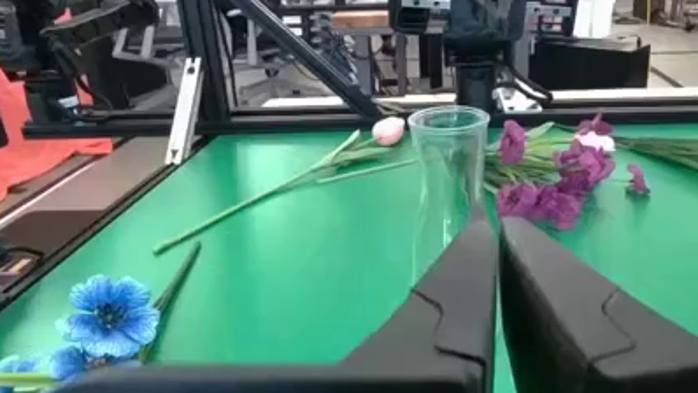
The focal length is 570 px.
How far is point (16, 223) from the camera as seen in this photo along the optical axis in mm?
590

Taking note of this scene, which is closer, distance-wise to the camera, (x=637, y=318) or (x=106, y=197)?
(x=637, y=318)

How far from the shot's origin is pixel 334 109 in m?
0.802

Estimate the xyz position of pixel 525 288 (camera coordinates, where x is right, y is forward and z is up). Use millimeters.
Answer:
(26, 82, -13)

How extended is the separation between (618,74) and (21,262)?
2418 mm

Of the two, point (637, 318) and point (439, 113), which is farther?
point (439, 113)

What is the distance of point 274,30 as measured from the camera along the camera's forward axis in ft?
2.406

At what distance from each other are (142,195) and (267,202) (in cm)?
14.2

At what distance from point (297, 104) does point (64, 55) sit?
0.314m

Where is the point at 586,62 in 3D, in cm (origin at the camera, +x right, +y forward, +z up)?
(107.4, 241.7, 60.6)

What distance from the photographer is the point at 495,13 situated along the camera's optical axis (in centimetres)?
50.4

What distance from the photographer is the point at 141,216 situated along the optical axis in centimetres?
58.7

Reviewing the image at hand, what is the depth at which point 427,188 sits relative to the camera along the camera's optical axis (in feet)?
1.046

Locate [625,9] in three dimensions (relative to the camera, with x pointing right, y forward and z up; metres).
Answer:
(2.591, 4.925, 1.754)

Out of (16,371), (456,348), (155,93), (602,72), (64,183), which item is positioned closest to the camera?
(456,348)

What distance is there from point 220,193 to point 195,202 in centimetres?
2.6

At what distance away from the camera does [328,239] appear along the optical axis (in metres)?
0.500

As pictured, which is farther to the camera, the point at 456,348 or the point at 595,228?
the point at 595,228

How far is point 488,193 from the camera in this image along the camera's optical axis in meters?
0.551

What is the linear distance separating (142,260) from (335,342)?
21.1 cm

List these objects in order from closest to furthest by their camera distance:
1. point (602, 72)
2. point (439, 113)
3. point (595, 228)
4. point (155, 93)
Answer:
point (439, 113)
point (595, 228)
point (602, 72)
point (155, 93)

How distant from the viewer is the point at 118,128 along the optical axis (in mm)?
830

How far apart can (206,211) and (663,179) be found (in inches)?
17.99
